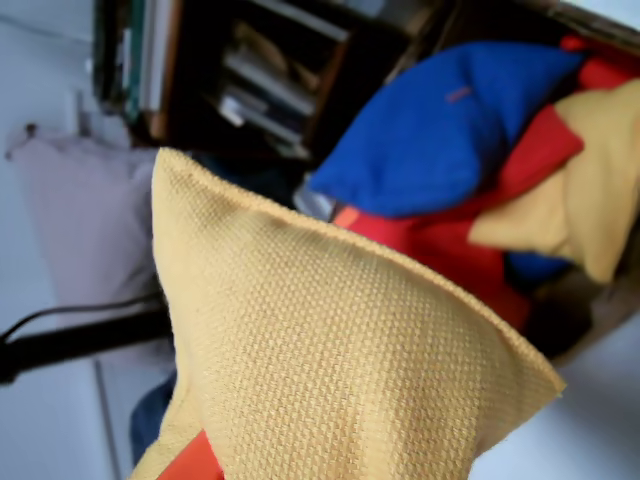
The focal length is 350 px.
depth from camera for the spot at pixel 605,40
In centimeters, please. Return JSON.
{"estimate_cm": 12.2}
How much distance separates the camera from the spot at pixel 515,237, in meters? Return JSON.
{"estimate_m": 0.149}
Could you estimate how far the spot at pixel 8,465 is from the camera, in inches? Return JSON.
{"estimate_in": 36.6}
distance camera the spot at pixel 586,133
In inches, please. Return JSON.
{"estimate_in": 5.0}
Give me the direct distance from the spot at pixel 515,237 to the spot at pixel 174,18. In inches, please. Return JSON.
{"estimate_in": 19.9}
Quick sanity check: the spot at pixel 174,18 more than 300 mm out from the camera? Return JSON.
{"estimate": true}
